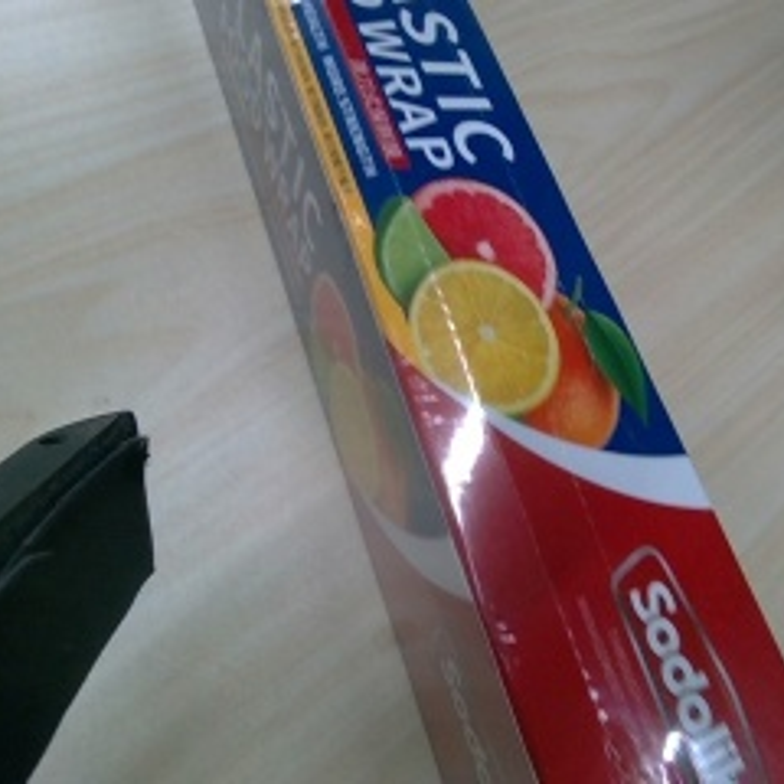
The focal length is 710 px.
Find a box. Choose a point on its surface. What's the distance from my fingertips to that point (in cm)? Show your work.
Where the fingertips would meet: at (469, 439), depth: about 11.4 cm
Box: at (599, 671), depth: about 11.6 cm
Ahead = object depth - fingertip depth = 11.6 - 11.4 = 0.2 cm
Right of the fingertips: about 2.2 cm
Down from the fingertips: about 3.8 cm
Straight-line distance = sqrt(ahead^2 + right^2 + down^2) = sqrt(0.2^2 + 2.2^2 + 3.8^2) = 4.4 cm
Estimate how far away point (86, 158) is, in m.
0.187
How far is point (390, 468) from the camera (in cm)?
14.1
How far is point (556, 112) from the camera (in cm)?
24.1
